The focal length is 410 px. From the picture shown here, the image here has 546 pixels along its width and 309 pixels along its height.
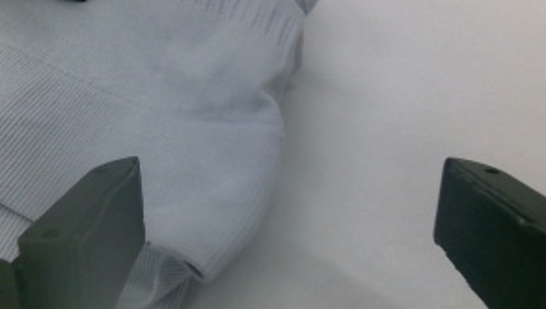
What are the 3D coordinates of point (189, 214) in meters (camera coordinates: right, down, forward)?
(-0.027, 0.019, 0.127)

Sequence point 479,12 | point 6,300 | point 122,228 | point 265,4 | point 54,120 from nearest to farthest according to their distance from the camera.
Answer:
1. point 6,300
2. point 122,228
3. point 54,120
4. point 265,4
5. point 479,12

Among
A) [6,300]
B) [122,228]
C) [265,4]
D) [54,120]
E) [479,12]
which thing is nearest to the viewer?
[6,300]

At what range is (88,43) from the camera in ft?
0.56

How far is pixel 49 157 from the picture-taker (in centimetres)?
14.3

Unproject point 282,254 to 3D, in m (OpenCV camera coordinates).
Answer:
(0.003, 0.037, 0.152)

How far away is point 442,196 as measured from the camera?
0.321 feet

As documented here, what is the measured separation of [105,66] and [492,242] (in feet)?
0.51

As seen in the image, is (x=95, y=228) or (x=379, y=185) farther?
(x=379, y=185)

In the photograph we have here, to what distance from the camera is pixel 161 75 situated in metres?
0.17

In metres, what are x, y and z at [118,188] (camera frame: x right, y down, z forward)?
(-0.031, 0.007, 0.080)

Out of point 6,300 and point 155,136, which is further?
point 155,136

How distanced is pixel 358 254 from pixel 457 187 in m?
0.07

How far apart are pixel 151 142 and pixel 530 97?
0.17m

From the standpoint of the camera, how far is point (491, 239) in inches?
3.19

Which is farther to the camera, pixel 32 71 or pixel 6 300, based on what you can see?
pixel 32 71

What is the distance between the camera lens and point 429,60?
21.3 cm

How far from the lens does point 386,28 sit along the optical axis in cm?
23.1

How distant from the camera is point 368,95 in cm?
20.0

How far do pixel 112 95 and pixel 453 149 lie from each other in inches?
5.71

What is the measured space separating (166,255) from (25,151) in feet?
0.23

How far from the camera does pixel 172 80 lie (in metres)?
0.17

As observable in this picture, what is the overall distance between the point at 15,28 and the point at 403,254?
0.18 metres
